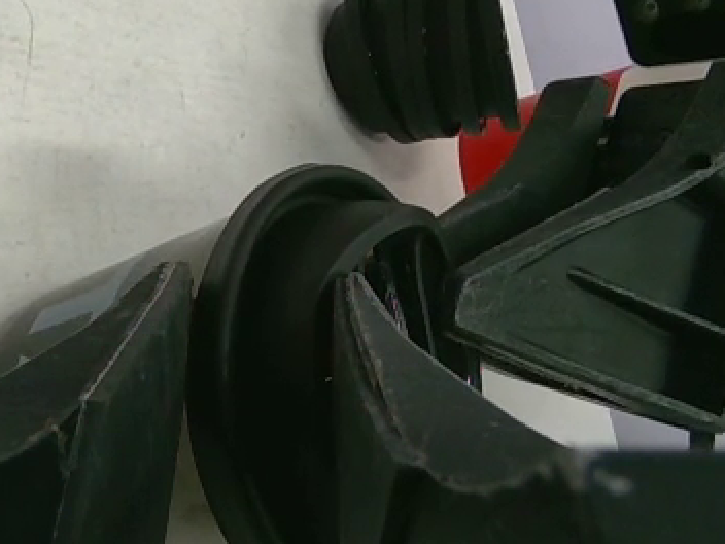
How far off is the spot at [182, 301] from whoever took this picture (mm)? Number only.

130

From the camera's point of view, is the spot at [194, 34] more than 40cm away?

no

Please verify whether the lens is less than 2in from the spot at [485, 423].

no

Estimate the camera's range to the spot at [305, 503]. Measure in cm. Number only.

14.3

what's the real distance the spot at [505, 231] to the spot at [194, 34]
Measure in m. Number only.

0.147

